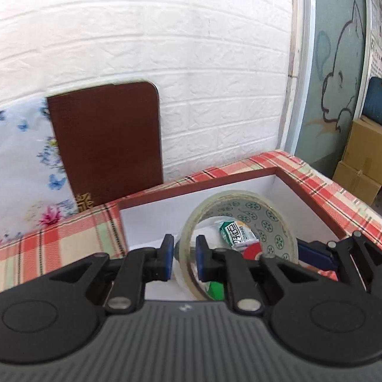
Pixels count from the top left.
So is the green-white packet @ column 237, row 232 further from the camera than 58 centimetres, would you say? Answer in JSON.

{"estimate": false}

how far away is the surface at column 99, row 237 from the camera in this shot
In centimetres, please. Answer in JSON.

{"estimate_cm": 35.5}

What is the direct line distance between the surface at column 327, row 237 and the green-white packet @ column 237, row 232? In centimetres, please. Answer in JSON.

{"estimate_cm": 14.6}

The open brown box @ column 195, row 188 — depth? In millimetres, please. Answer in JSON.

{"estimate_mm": 322}

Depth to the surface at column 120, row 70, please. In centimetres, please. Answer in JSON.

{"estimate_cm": 33.7}

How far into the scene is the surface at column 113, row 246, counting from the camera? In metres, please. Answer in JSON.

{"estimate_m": 0.343}

